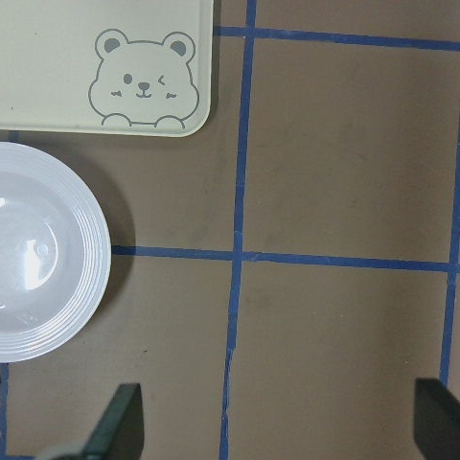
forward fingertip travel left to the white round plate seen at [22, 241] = 0.317 metres
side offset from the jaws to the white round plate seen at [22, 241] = 0.249 metres left
